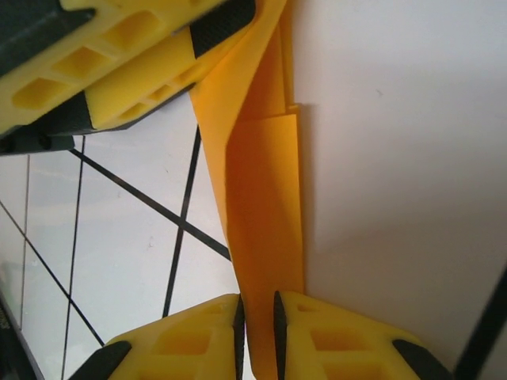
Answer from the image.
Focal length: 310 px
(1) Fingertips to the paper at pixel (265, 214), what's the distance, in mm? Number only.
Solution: 28
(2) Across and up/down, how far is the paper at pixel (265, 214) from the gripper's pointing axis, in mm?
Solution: 2 to the right / 25 up
